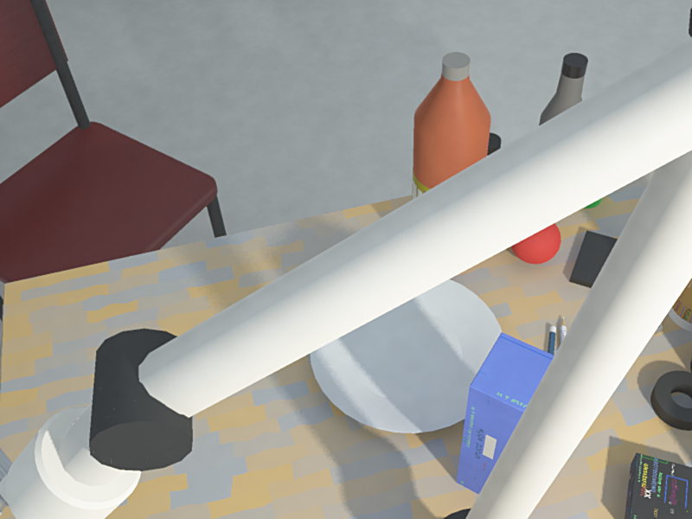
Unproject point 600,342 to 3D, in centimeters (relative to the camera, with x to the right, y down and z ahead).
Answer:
(14.6, 4.7, 44.8)

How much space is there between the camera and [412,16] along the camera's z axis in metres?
2.873

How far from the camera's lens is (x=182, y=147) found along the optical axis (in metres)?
2.457

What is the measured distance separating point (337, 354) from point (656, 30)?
2279mm

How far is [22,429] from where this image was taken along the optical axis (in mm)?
928

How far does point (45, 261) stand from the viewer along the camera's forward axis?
1.551 metres

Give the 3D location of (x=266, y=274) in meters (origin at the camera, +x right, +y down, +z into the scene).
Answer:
(-0.108, 0.021, 1.065)

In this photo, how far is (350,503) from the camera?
33.41 inches

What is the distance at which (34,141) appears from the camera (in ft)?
8.240

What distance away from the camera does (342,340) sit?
0.978m

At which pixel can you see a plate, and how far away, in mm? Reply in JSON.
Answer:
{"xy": [410, 362], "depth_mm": 958}

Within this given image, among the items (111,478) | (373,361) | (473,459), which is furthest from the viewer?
(373,361)

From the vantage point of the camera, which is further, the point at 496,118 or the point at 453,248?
the point at 496,118

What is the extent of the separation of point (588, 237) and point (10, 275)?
1.091 metres

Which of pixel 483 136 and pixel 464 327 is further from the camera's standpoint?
pixel 464 327

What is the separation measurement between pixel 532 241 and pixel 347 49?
1.898 m

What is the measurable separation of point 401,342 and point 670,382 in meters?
0.316

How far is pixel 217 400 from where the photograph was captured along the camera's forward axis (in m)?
0.420
